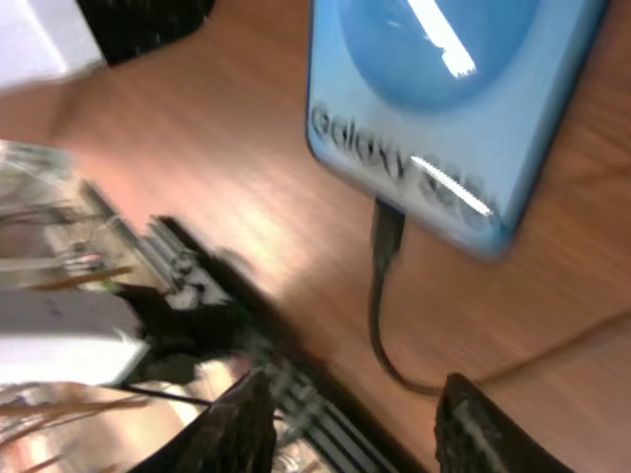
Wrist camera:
### Please report the left/right offset of the phone near (443, 76) from the gripper. (Unit: centimeters) A rough figure will do.
right: 2

### Which way, up or down in its own camera frame, should the end effector shift to point directly at the phone near (443, 76)?
up

### After going 9 cm forward, am I still short of the phone near (443, 76)? Write 1 for yes and 0 for no.
0

